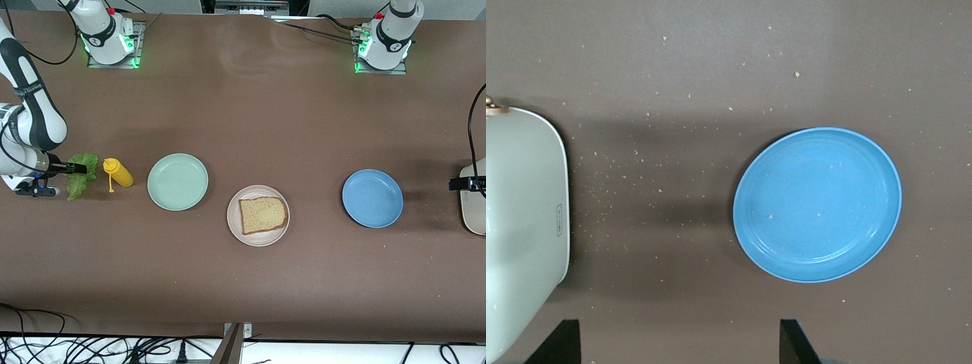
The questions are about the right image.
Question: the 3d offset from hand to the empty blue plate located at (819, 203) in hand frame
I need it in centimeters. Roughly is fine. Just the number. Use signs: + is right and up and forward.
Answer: (+15, +3, +26)

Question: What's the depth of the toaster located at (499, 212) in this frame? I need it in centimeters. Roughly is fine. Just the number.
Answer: 27

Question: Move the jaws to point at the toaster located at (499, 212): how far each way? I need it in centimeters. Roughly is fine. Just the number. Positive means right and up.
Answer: (-15, +4)

